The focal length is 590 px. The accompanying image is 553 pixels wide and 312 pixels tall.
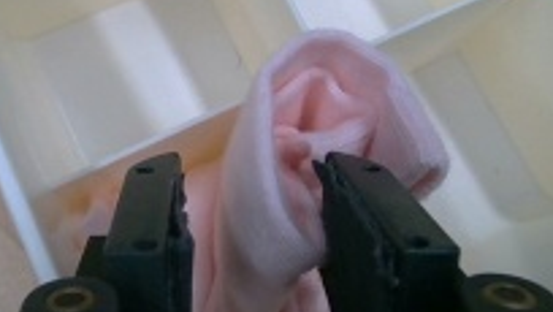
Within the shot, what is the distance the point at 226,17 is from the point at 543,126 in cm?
9.4

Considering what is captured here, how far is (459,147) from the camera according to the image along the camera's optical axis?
0.185 m

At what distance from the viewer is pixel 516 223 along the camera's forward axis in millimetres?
181

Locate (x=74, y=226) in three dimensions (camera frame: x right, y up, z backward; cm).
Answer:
(-4.0, -1.4, -11.3)

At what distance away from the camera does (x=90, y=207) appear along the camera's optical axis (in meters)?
0.115

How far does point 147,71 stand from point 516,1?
10.1 cm

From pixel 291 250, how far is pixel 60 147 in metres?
0.099

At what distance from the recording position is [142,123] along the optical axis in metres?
0.168

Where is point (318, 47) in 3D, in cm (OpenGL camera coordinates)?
(0.7, 1.8, -10.0)

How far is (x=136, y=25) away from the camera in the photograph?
0.573ft

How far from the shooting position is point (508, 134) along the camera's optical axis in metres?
0.188

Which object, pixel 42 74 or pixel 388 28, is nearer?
pixel 42 74

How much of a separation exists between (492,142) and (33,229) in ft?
0.471

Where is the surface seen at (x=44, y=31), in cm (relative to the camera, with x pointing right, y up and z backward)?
(-6.8, 3.7, -16.7)

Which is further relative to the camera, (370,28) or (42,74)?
(370,28)

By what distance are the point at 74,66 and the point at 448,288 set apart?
0.433 ft

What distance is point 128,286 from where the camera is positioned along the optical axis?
0.067m

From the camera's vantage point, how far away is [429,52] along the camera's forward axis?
0.176 m

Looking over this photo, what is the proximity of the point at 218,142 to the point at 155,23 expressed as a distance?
69 mm

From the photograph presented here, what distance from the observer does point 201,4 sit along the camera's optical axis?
0.180 m
